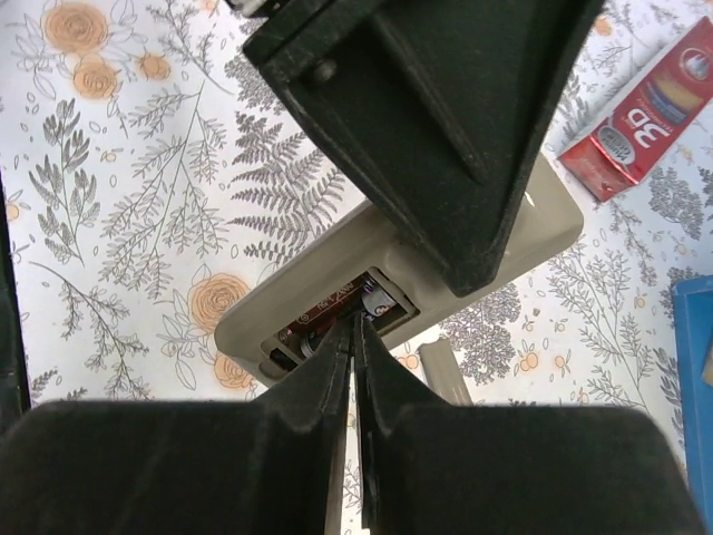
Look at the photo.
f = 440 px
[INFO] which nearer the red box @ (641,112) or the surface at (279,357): surface at (279,357)
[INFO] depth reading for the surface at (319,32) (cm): 7.8
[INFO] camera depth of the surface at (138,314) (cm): 27.0
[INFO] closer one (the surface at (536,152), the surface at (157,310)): surface at (536,152)
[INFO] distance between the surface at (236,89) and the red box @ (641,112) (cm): 32.2
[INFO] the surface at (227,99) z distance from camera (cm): 31.2
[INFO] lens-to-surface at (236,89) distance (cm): 31.5
